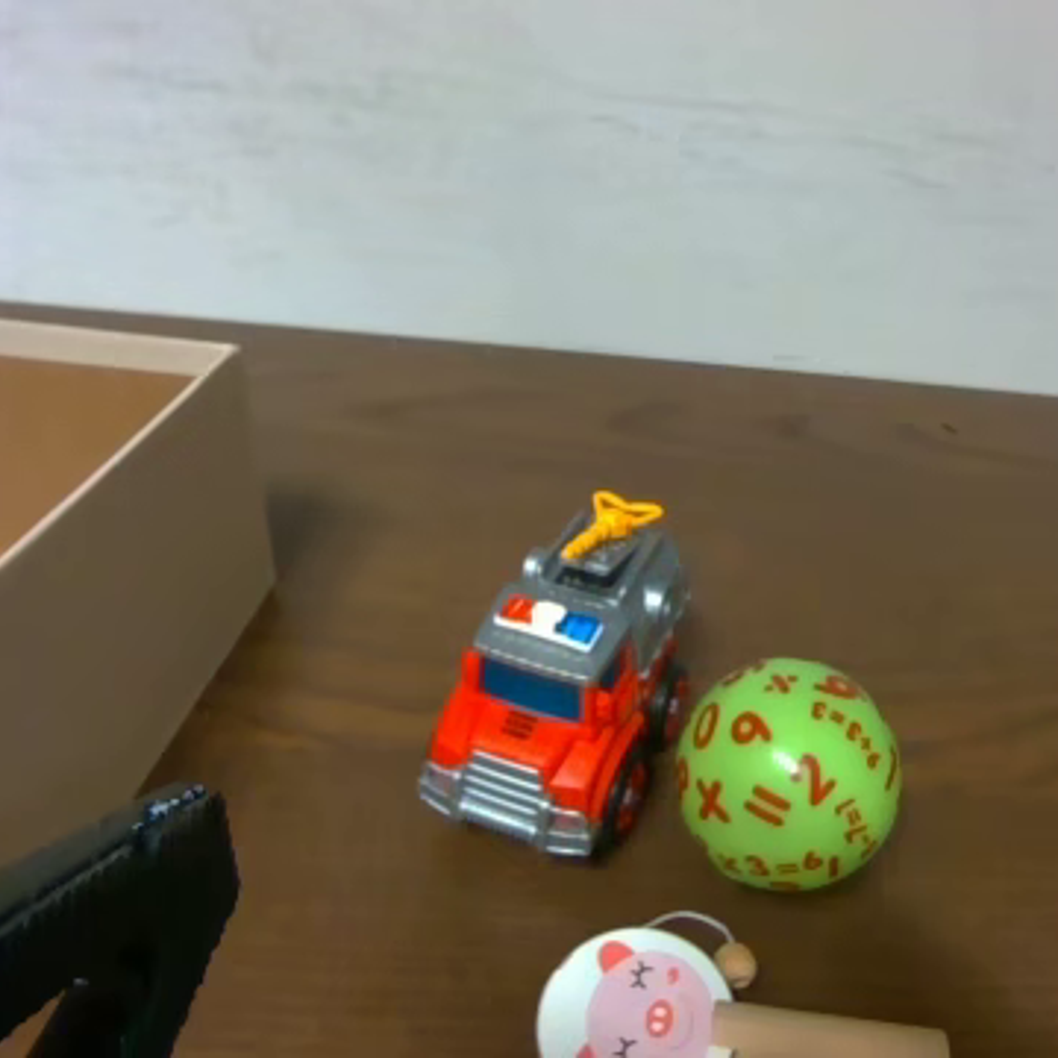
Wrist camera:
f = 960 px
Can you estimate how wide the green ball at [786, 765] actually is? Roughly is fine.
61 mm

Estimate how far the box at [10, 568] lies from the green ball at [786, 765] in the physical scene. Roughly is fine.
194 mm

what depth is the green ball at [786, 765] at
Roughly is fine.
250 mm

